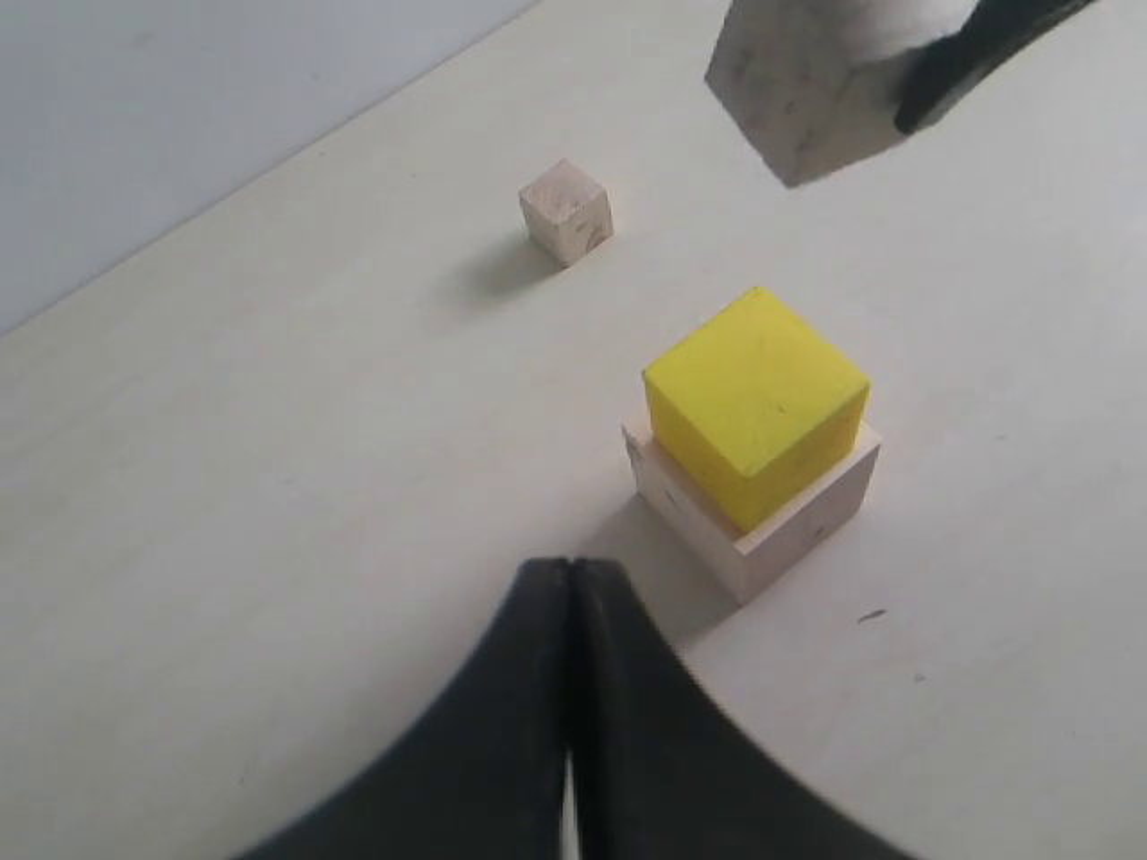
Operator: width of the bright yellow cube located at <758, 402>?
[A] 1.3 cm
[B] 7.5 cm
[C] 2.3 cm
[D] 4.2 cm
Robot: B
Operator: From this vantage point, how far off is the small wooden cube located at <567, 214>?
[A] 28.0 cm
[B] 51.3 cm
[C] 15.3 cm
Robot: B
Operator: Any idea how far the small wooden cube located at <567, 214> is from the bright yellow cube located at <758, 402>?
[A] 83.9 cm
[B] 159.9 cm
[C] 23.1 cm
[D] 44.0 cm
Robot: C
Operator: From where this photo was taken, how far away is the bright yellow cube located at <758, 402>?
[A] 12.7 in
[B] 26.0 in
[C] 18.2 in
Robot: A
